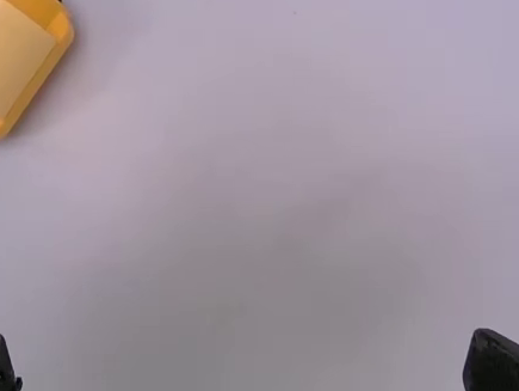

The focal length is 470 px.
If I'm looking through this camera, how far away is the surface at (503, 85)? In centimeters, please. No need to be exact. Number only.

19

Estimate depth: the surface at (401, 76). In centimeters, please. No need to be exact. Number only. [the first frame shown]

19

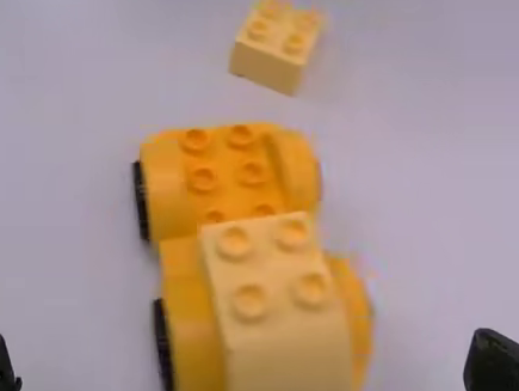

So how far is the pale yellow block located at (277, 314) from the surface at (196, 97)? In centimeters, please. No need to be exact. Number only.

11

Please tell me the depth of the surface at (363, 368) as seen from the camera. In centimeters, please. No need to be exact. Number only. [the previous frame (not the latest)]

19

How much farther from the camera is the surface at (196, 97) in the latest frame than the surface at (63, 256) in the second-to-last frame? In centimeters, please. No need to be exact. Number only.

3

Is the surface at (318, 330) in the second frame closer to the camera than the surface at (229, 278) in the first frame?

yes

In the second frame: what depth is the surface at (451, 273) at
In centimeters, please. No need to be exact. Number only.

18

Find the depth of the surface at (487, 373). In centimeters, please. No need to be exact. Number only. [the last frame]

9

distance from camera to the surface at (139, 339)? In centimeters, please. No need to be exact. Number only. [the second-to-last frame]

17

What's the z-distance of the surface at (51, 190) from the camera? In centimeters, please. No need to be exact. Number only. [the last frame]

16

